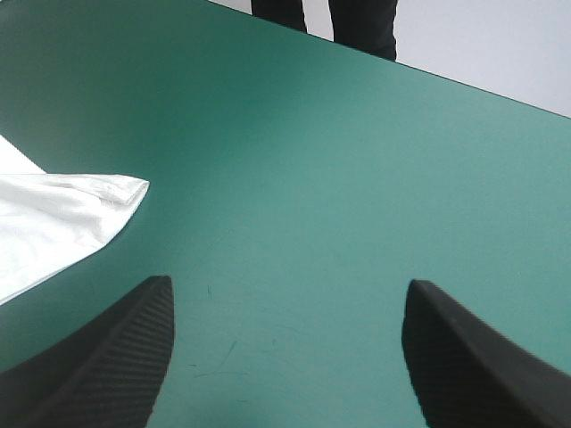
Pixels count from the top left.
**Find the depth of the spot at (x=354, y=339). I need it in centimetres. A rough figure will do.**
~41 centimetres

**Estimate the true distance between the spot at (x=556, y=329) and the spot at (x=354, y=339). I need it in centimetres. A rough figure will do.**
~21 centimetres

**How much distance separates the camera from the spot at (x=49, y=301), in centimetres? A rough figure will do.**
~40 centimetres

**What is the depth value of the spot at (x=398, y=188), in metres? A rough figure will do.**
~0.50 metres

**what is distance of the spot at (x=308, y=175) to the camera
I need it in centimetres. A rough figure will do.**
~49 centimetres

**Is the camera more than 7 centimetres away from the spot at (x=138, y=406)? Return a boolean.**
True

